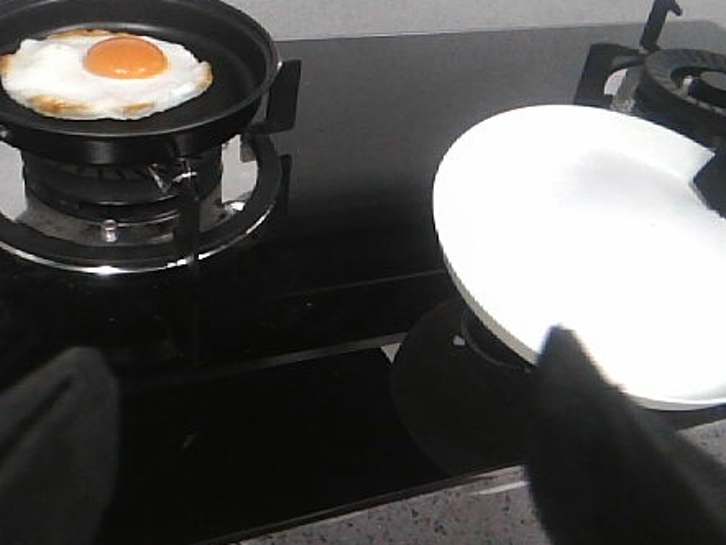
(1) Tell me how far it is between the fried egg near (107, 69) and the spot at (309, 27).
Solution: 286 millimeters
(2) which is deeper the spot at (588, 521) or the spot at (352, 485)
Solution: the spot at (352, 485)
(3) Point to a black pan.
Solution: (237, 54)
(4) What's the z-distance of the spot at (181, 225) from the camera?
Solution: 402 millimeters
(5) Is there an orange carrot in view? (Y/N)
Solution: N
